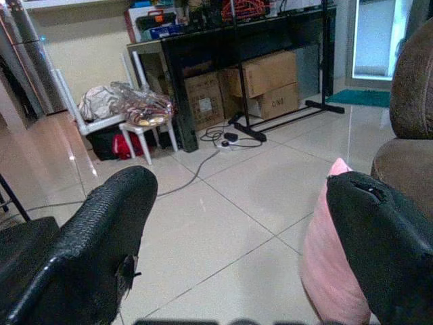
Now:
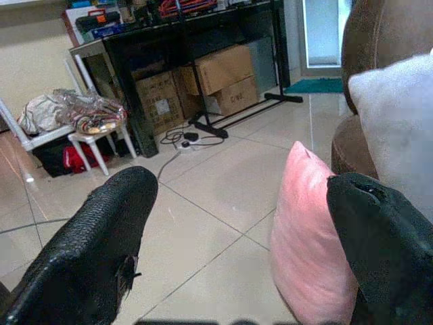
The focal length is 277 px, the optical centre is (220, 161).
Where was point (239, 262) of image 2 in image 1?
[269, 261]
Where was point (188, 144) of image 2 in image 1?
[227, 144]
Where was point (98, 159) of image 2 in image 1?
[144, 149]
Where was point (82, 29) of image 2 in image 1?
[141, 27]
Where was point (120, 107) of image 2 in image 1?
[169, 103]
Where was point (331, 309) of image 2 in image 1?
[355, 313]
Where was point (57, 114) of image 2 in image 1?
[111, 104]
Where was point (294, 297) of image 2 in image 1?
[321, 299]
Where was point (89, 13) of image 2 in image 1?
[149, 13]
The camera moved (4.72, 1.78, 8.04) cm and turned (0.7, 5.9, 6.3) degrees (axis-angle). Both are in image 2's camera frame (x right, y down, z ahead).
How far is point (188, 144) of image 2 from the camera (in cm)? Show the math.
Match in image 1: (227, 144)
Lens distortion: small
Without the rotation = (227, 144) rotated by (-0.7, -5.9, -6.3) degrees = (197, 148)
Shift in x = 197 - 188 = 9 px, too small to triangulate
Depth by eye ≈ 159.1 cm
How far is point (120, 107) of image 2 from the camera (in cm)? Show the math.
Match in image 1: (169, 103)
Lens distortion: small
Without the rotation = (169, 103) rotated by (-0.7, -5.9, -6.3) degrees = (133, 113)
Shift in x = 133 - 120 = 13 px
Pixels from centre = 133 - 220 = -87 px
Depth = (focal length * move right - pixels from centre * move ahead) / shift = (277 * 4.72 - (-87) * 8.04) / 13 = (1307.44 - (-699.48)) / 13 = 2006.92 / 13 = 154.4 cm
